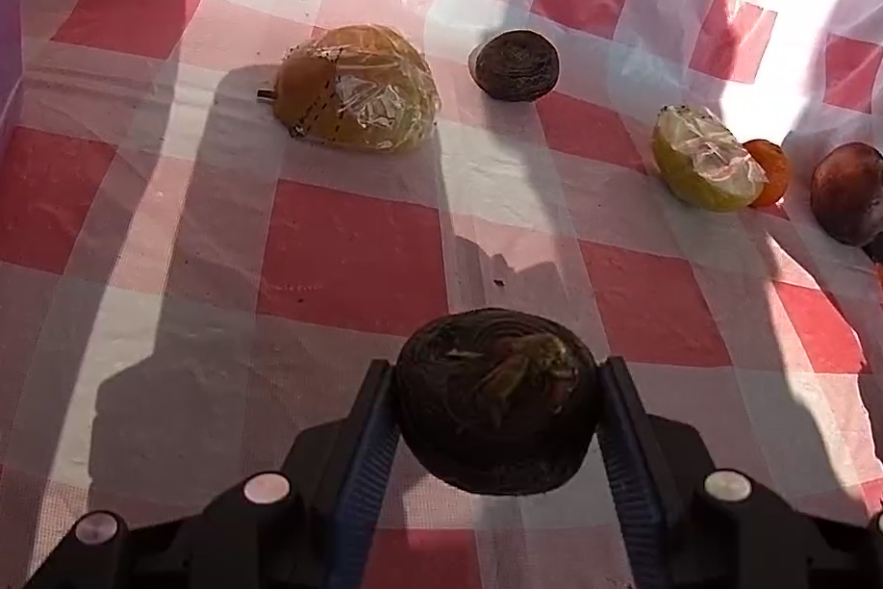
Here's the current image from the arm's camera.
To set a cup at the far left of the pair in the image, next to which object should it go, the small dark shrivelled fruit at pixel column 494, row 390 or the small orange tangerine at pixel column 772, row 160?
The small dark shrivelled fruit.

Which vertical edge of the picture, left or right, is furthest from the small orange tangerine at pixel column 772, row 160?
Left.

If the arm drove the camera straight at either of the small dark shrivelled fruit at pixel column 494, row 390 or the small orange tangerine at pixel column 772, row 160 at the same speed, which would leave less time to stop before impact?
The small dark shrivelled fruit.

